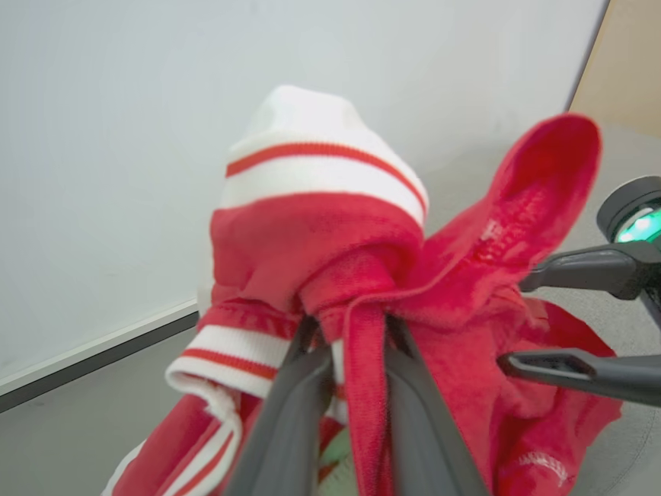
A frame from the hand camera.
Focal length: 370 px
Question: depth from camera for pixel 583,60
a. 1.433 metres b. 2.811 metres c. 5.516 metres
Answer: a

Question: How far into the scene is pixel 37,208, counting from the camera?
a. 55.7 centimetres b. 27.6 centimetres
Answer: a

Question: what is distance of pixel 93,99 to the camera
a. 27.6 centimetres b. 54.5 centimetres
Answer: b

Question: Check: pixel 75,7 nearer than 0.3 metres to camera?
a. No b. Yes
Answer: a

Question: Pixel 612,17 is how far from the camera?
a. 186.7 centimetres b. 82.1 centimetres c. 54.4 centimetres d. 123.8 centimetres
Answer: d

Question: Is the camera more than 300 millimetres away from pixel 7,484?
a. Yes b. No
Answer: a

